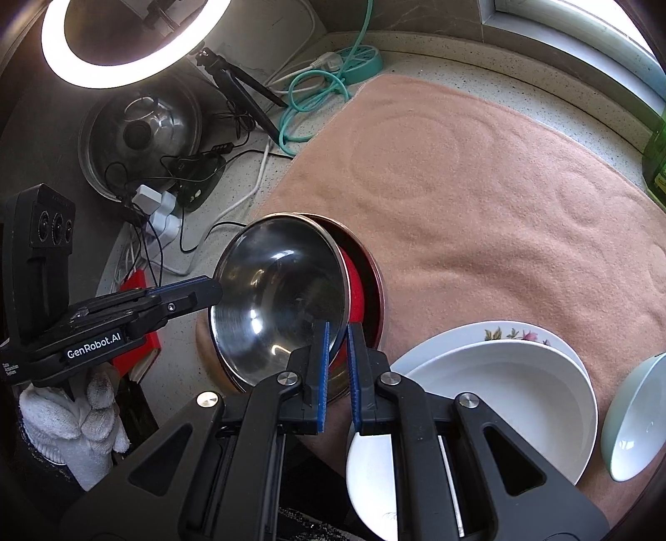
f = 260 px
Find the depth of point 365,143. (in centimeters)
27
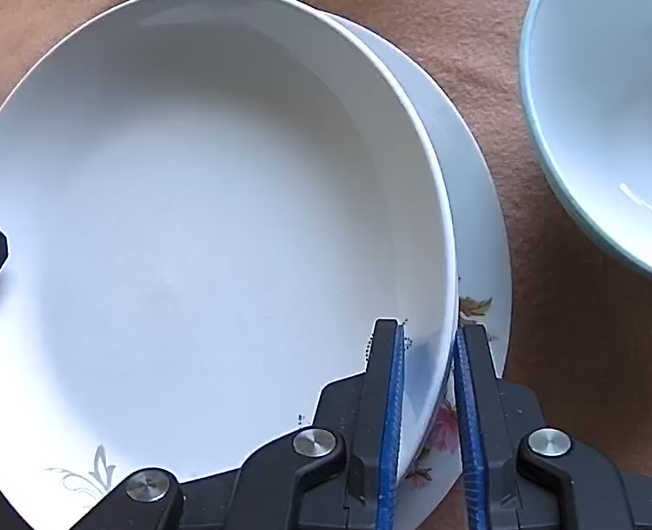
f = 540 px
Find the depth of point 189,192. (in centimeters)
17
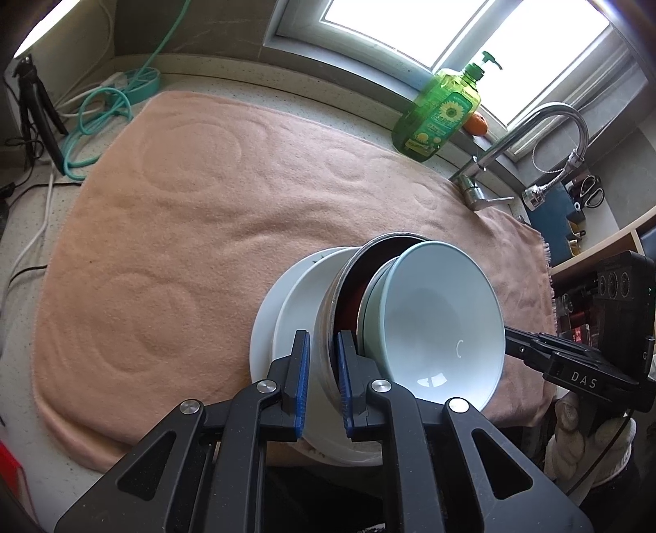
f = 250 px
Find the depth of point 414,297. (in centimeters)
15
